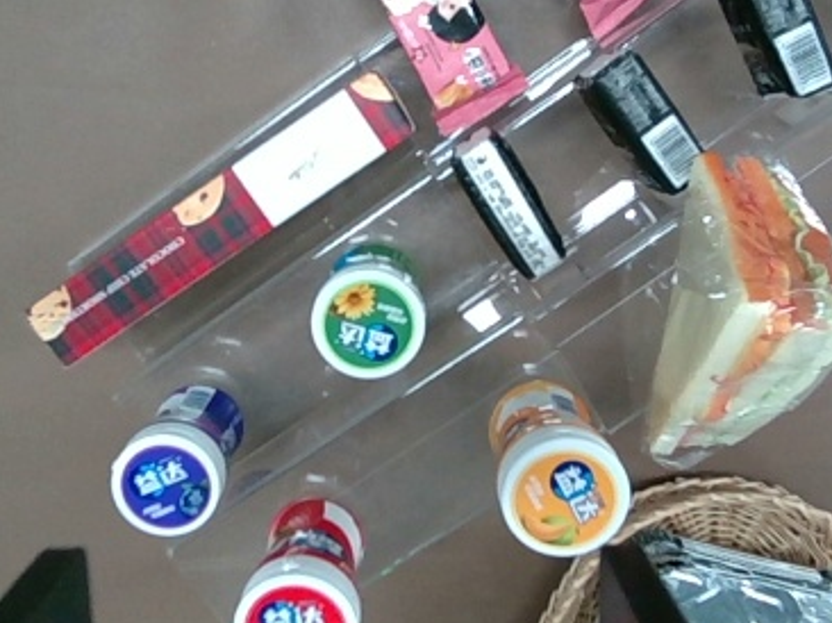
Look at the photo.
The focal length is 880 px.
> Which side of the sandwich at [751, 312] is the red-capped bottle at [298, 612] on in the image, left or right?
Left.
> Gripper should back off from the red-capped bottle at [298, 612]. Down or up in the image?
Up.
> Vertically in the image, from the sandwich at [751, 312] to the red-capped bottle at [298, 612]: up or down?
Down.
